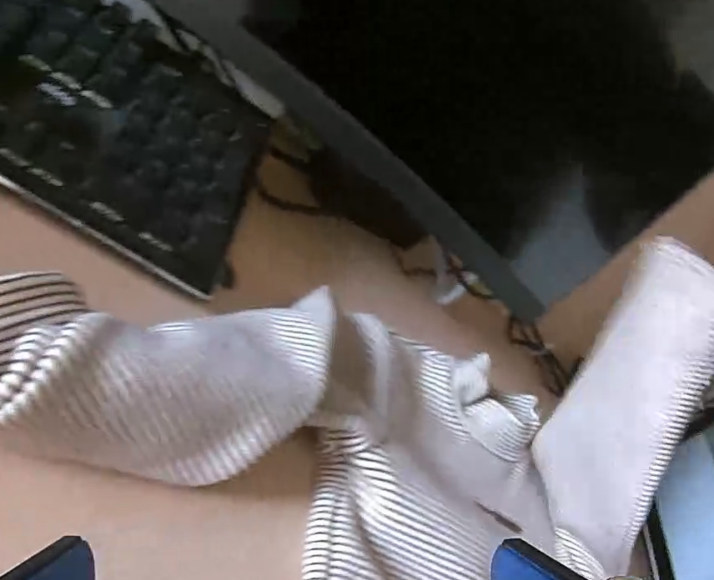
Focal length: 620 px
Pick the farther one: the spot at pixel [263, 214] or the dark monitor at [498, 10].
the spot at pixel [263, 214]
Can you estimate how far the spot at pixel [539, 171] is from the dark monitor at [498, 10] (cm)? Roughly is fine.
10 cm
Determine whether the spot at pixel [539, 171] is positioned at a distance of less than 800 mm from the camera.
yes
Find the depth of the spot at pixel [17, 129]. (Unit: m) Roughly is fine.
0.26 m
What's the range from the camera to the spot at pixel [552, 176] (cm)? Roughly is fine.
35 cm
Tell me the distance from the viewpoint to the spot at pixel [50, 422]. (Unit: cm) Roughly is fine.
18 cm
